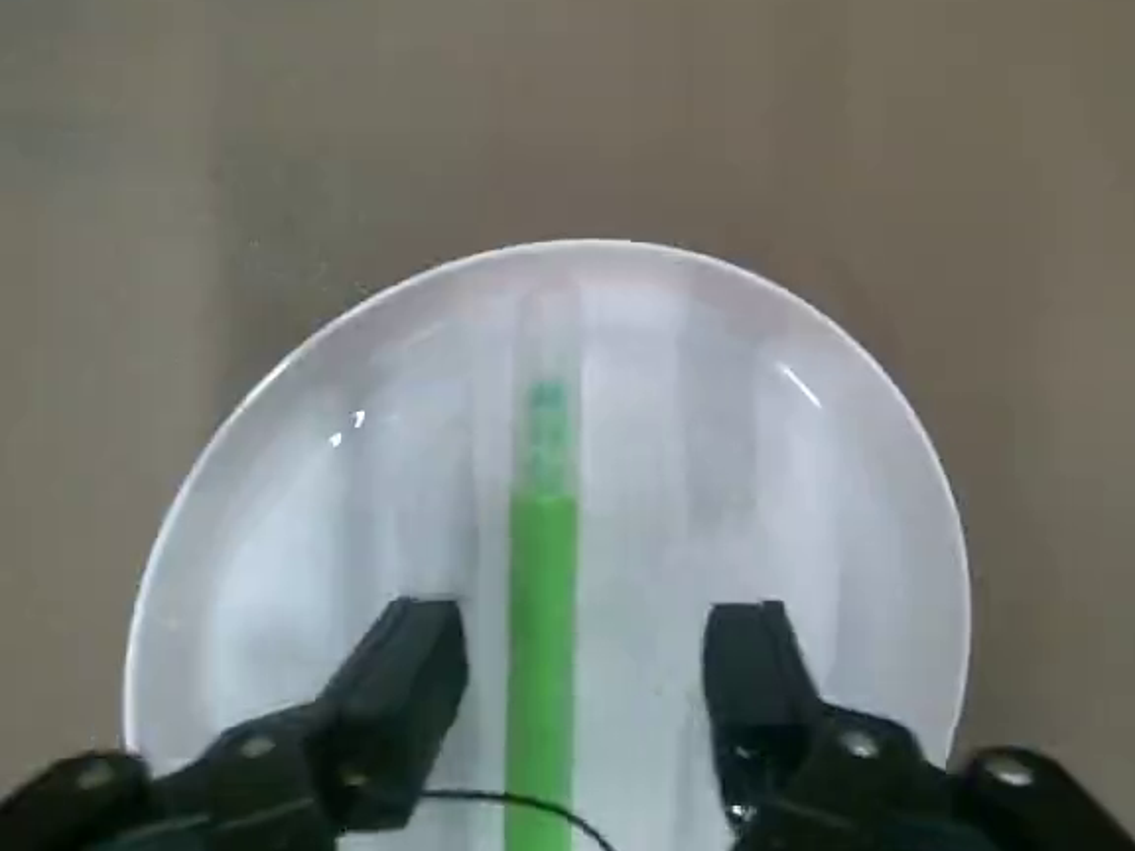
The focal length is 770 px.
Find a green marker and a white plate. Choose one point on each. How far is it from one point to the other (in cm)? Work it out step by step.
Green marker: pixel (544, 467), depth ≈ 17.0 cm
White plate: pixel (759, 463), depth ≈ 18.0 cm
Difference across the image ≈ 4.9 cm
Depth difference = 18.0 − 17.0 = 1.0 cm
Straight-line distance = √(difference across the image² + depth difference²) = √(4.9² + 1.0²) = 5.0 cm
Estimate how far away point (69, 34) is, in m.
0.153
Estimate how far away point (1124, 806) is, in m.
0.220
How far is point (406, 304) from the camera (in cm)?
15.6
